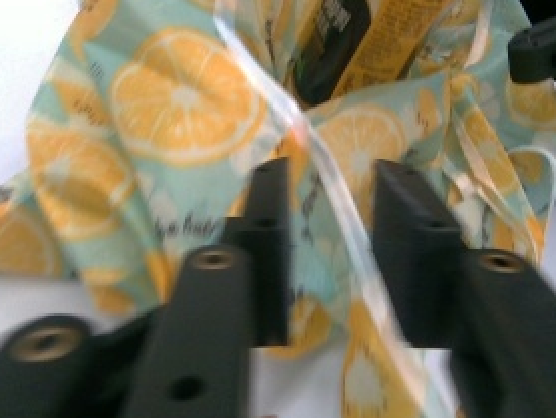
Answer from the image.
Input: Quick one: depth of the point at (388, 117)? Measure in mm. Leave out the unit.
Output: 185
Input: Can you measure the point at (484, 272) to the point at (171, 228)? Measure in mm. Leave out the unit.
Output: 80
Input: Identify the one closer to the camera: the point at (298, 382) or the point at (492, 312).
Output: point at (492, 312)
